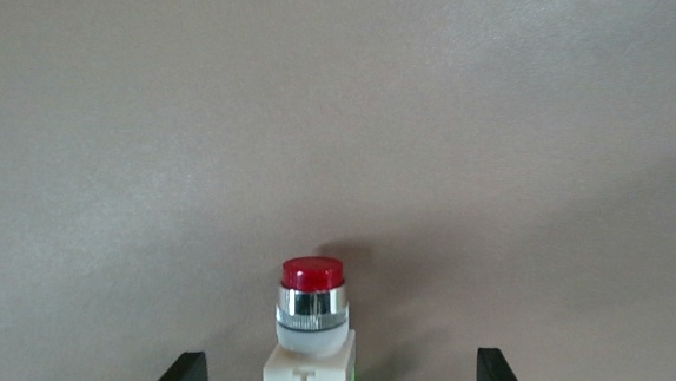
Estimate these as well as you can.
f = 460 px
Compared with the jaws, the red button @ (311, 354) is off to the left.
